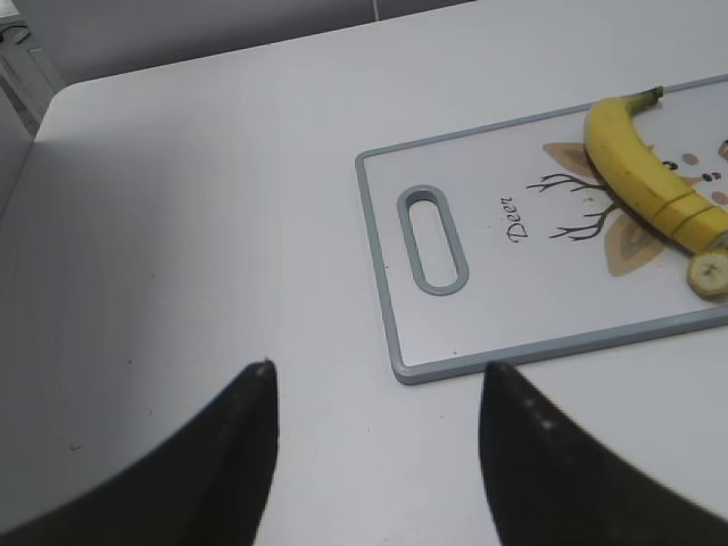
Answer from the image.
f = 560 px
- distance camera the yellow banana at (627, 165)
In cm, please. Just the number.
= 38.8
